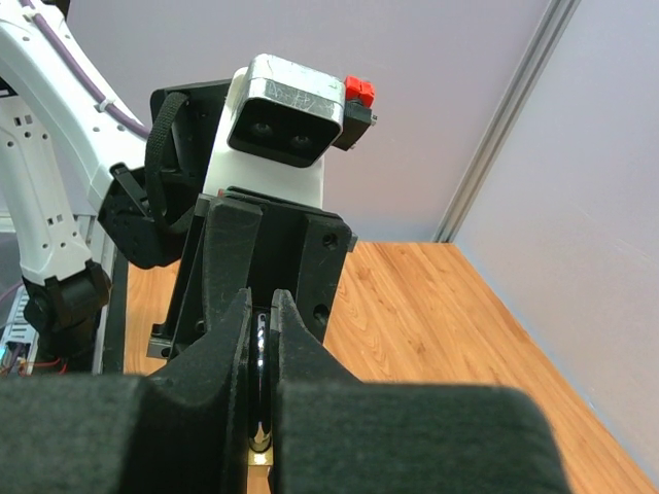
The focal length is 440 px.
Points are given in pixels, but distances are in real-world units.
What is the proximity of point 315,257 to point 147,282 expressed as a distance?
579mm

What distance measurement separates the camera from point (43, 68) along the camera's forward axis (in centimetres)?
30.4

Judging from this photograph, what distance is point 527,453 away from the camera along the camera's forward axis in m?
0.032

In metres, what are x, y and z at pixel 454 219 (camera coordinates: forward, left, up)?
(1.034, -0.279, 0.062)

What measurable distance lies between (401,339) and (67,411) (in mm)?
729

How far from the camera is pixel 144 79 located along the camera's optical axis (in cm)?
66.0

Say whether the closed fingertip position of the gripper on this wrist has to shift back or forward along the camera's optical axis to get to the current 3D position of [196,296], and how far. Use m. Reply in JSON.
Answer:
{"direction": "forward", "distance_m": 0.031}

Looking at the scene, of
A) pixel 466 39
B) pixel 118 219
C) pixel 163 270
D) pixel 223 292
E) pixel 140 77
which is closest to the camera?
pixel 223 292

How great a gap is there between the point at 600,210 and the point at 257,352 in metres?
0.778

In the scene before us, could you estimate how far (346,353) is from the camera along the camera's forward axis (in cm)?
68.0

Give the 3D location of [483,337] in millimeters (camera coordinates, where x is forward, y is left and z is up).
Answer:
(790, -261, -154)

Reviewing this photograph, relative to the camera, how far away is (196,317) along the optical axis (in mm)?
179

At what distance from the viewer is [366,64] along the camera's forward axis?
2.495ft

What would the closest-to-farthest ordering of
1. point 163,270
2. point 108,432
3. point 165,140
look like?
point 108,432 → point 165,140 → point 163,270

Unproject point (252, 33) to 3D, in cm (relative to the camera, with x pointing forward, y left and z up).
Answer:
(67.2, 11.9, 33.0)

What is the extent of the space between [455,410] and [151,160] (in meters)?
0.266

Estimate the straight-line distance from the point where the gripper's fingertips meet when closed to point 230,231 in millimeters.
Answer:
41

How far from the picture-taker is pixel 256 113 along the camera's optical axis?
0.167m

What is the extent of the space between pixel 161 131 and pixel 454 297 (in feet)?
2.329

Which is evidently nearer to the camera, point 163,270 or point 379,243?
point 163,270

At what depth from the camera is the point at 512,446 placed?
0.106 ft

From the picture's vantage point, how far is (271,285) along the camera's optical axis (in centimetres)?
19.6

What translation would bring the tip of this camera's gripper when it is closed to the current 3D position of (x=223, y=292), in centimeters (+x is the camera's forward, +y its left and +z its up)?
(2.5, 2.1, 0.0)

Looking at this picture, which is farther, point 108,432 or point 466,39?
point 466,39

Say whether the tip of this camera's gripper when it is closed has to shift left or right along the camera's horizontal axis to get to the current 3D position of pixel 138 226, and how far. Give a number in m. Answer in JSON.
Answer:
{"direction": "left", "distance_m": 0.107}

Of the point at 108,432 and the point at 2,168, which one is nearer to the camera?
the point at 108,432

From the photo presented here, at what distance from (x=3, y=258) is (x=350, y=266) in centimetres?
58.8
